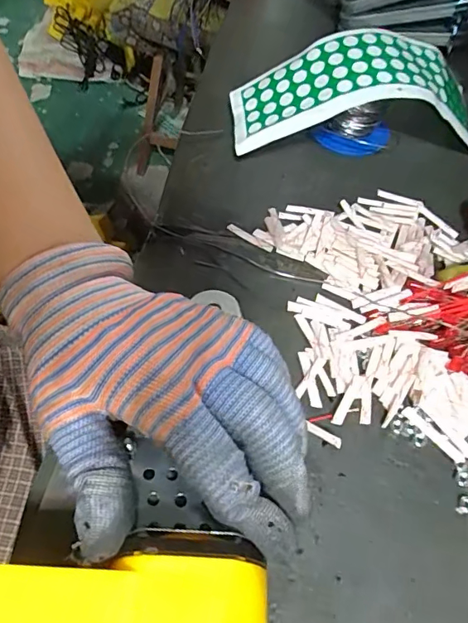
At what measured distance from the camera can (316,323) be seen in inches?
10.75

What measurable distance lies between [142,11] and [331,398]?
1027 millimetres

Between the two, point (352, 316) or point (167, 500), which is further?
point (352, 316)

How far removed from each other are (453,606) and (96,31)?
1894mm

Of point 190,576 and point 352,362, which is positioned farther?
point 352,362

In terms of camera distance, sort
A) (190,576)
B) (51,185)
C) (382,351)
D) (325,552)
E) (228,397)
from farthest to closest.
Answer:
1. (382,351)
2. (51,185)
3. (325,552)
4. (228,397)
5. (190,576)

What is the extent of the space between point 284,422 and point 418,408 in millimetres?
89

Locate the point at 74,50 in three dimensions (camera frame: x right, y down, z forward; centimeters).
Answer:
(-56.5, -92.6, 166.3)

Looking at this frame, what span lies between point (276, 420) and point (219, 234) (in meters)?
0.15

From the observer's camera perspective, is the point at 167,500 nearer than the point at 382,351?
Yes

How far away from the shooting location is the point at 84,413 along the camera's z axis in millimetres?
190

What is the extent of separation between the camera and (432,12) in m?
0.42

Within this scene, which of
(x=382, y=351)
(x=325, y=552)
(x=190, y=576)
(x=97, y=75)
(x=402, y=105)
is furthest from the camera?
(x=97, y=75)

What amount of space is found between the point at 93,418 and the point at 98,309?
0.04 metres

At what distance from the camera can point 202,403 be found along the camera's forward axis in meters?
0.19

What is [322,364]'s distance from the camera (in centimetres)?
25.6

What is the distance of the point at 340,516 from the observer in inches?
8.80

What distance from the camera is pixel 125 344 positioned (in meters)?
0.19

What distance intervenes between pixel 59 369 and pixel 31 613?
8.2 cm

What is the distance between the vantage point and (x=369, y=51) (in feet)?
1.04

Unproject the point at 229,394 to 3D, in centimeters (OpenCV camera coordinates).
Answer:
(-0.2, 3.3, 19.2)

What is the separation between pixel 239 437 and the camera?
0.619ft

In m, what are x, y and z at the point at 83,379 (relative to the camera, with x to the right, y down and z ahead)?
(-0.059, 0.027, 0.186)
